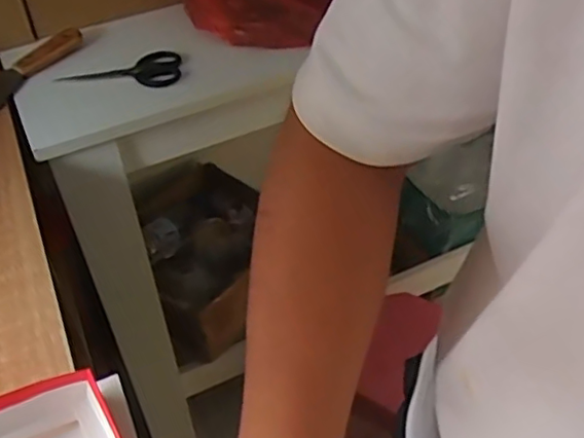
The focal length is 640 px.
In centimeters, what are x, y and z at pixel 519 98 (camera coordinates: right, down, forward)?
(8.8, -4.7, 25.3)

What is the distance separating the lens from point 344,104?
12.02 inches

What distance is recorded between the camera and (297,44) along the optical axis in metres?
0.819

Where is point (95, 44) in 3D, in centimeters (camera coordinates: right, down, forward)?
(-25.6, -22.7, 81.4)

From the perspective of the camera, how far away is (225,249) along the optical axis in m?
1.290

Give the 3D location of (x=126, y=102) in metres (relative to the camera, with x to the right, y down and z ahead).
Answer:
(-0.192, -0.136, 0.731)

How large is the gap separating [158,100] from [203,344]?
1.792 feet

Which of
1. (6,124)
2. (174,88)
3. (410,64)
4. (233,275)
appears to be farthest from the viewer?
(233,275)

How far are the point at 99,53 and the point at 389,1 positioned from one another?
23.54 inches

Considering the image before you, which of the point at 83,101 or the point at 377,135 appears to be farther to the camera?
the point at 83,101

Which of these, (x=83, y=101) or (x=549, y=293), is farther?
(x=83, y=101)

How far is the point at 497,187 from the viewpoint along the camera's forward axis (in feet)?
0.959

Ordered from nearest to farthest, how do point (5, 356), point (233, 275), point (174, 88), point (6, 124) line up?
1. point (5, 356)
2. point (6, 124)
3. point (174, 88)
4. point (233, 275)

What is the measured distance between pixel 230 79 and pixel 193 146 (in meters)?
0.097

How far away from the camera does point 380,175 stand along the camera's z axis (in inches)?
13.33

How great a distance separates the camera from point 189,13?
85.4 cm

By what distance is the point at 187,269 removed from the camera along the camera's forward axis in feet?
4.056

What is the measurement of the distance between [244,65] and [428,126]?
0.522m

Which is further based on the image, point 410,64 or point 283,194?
point 283,194

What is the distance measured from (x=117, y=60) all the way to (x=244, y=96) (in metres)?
0.167

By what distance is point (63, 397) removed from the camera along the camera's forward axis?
16.82 inches

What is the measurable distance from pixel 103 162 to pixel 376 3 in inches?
20.67

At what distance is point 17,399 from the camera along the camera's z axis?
0.406 meters
